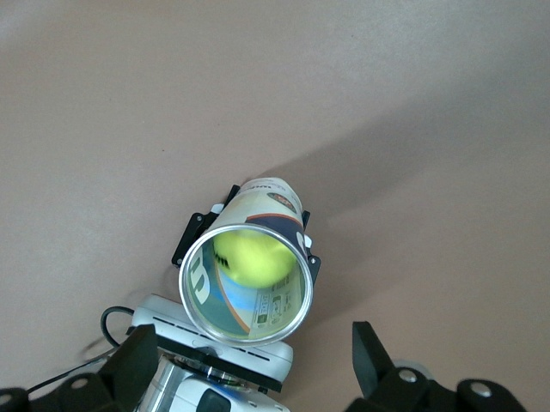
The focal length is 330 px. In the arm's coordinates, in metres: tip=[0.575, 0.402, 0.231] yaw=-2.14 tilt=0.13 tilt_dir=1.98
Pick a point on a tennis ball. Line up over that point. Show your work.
Tennis ball: pixel (254, 259)
Going straight down, the gripper lands at: (268, 269)
Error right in the picture ~ -0.008 m
Error up in the picture ~ 0.008 m
Picture right, in the arm's axes = (cos(yaw), sin(yaw)) = (cos(-2.14), sin(-2.14)) = (-0.539, -0.842)
Picture up, in the arm's axes = (-sin(yaw), cos(yaw)) = (0.842, -0.539)
Move = error right * picture right + error up * picture up = -0.008 * (-0.539, -0.842) + 0.008 * (0.842, -0.539) = (0.011, 0.002) m
New position = tip + move = (0.575, 0.402) + (0.011, 0.002) = (0.586, 0.404) m
Length of the move = sqrt(0.011**2 + 0.002**2) = 0.011 m
Lined up already (within 0.02 m)? 0.011 < 0.02, so yes
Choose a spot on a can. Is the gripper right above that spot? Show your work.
Can: pixel (239, 315)
Going straight down, the gripper lands at: (268, 269)
Error right in the picture ~ -0.018 m
Error up in the picture ~ -0.024 m
Picture right, in the arm's axes = (cos(yaw), sin(yaw)) = (cos(-2.14), sin(-2.14)) = (-0.539, -0.842)
Picture up, in the arm's axes = (-sin(yaw), cos(yaw)) = (0.842, -0.539)
Move = error right * picture right + error up * picture up = -0.018 * (-0.539, -0.842) + (-0.024) * (0.842, -0.539) = (-0.011, 0.028) m
New position = tip + move = (0.575, 0.402) + (-0.011, 0.028) = (0.564, 0.430) m
Length of the move = sqrt((-0.011)**2 + 0.028**2) = 0.030 m
Lined up (within 0.02 m)? 0.030 >= 0.02, so no
